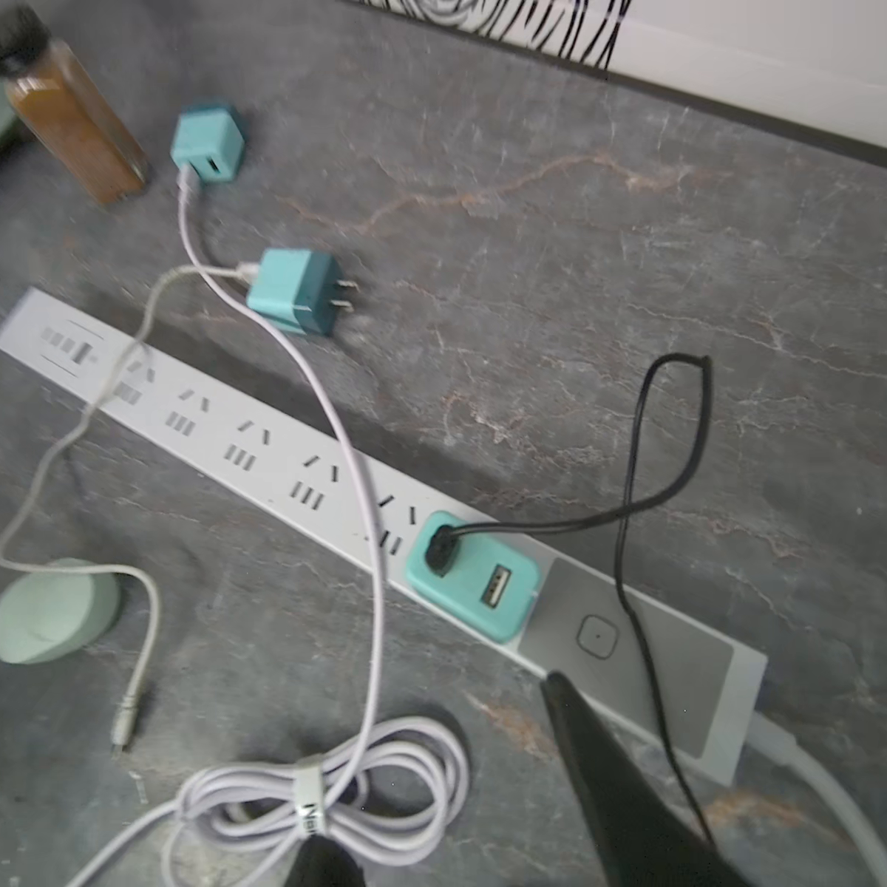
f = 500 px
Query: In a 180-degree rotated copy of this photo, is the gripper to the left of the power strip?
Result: yes
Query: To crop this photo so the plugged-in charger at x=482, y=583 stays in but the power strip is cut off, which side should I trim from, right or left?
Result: left
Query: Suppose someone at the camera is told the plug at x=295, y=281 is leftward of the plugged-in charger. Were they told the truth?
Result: yes
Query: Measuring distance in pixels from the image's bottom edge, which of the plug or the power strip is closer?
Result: the power strip
